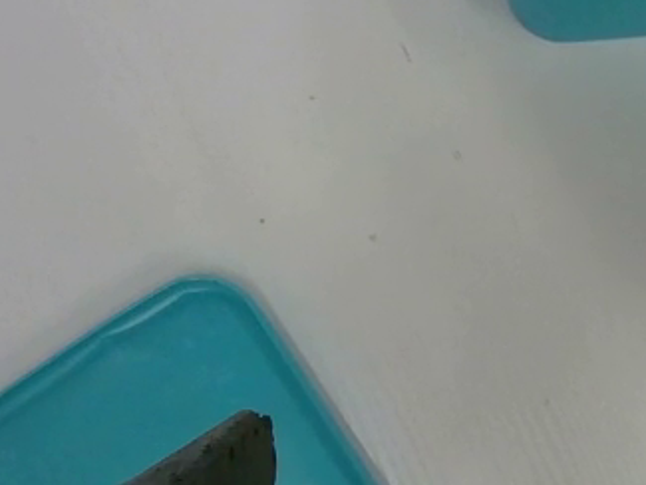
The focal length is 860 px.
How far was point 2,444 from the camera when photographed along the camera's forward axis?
0.33m

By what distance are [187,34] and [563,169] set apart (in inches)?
5.91

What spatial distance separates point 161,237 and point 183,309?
28 millimetres

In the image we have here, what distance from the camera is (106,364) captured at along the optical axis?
330mm

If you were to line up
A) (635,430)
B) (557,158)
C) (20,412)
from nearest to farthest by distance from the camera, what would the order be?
(635,430) < (557,158) < (20,412)

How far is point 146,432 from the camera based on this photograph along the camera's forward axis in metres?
0.32

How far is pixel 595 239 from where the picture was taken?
0.30 meters

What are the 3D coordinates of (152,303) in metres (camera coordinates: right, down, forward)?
(-0.060, 0.023, 0.329)

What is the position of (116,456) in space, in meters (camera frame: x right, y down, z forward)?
(-0.073, 0.078, 0.324)

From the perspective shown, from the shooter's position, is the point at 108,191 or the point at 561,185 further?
the point at 108,191

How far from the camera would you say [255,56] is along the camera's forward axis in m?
0.34

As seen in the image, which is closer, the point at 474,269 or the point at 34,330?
the point at 474,269

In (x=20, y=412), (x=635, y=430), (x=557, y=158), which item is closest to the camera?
(x=635, y=430)

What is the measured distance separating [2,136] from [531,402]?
0.22m

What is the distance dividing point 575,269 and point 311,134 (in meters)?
0.11

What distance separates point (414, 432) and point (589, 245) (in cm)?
9.3

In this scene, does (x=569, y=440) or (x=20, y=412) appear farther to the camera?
(x=20, y=412)

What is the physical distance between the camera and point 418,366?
0.31 metres

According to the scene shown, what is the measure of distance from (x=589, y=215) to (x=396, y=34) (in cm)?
9.9

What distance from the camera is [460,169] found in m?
0.32

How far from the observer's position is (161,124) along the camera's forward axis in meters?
0.34

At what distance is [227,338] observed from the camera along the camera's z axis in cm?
32.3

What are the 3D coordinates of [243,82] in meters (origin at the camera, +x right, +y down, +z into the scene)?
(-0.028, -0.059, 0.339)
